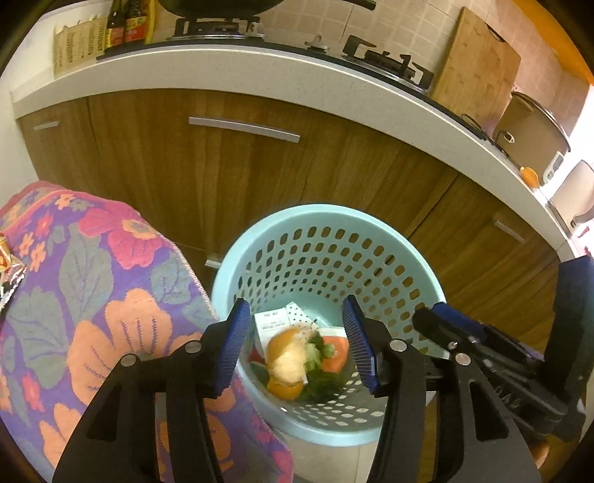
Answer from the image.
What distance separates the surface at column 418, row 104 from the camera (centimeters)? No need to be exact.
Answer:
19 centimeters
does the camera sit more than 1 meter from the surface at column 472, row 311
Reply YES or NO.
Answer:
NO
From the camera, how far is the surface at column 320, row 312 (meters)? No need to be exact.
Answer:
0.44 meters
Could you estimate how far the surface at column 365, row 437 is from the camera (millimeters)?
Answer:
136 millimeters
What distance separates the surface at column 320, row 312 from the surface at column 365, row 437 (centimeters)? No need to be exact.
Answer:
30 centimeters
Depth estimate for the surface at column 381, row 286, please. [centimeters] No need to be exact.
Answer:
33 centimeters
